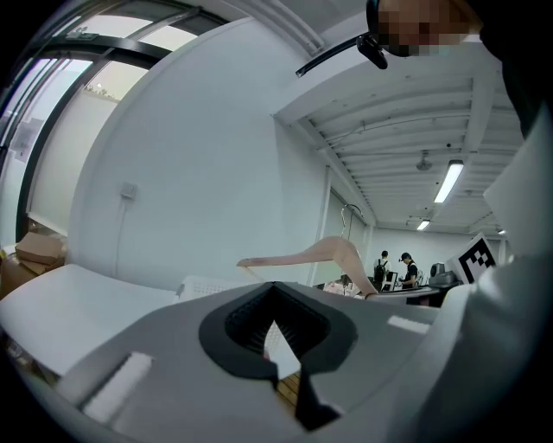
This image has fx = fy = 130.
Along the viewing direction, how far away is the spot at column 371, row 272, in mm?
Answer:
3890 mm
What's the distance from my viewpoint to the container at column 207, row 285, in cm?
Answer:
47.9 cm
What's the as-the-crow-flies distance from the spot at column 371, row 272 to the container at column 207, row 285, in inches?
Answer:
210.4 in
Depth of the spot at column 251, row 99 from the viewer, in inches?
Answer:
39.8 in
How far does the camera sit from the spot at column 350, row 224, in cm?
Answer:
310.1 cm
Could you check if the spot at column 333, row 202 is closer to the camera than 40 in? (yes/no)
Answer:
no
